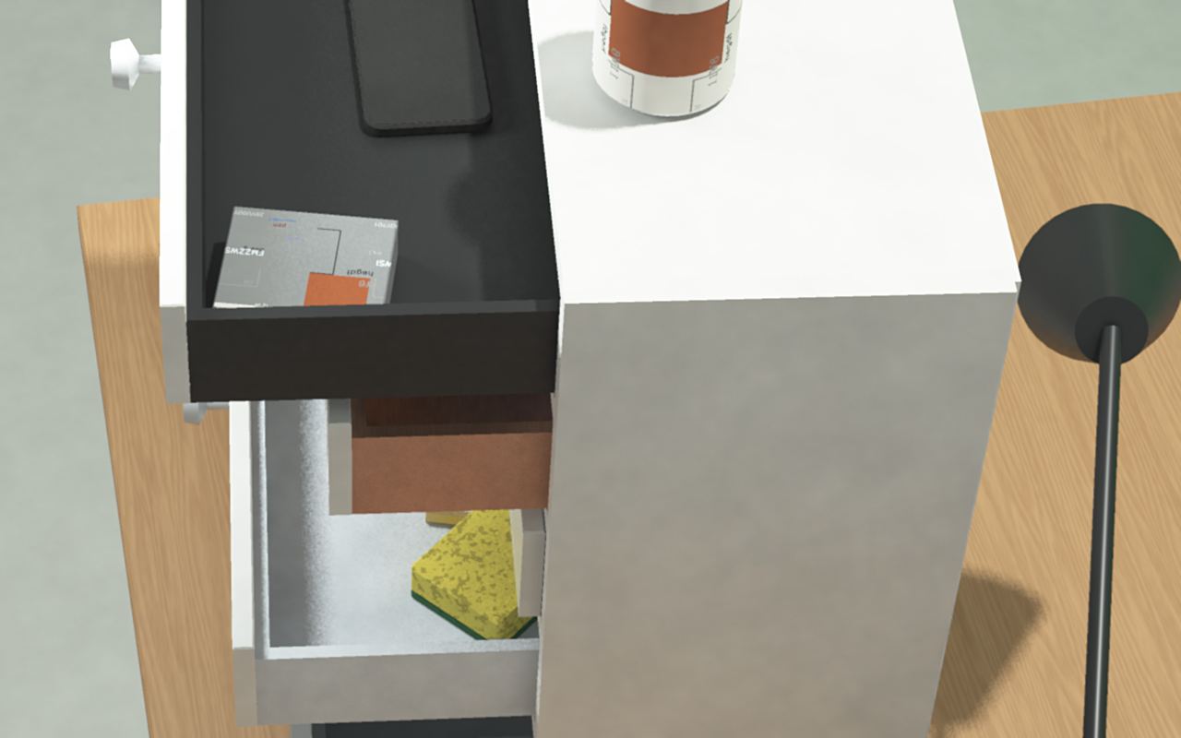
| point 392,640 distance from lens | 1.88 metres |
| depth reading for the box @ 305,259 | 1.68 metres |
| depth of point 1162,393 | 2.20 metres |
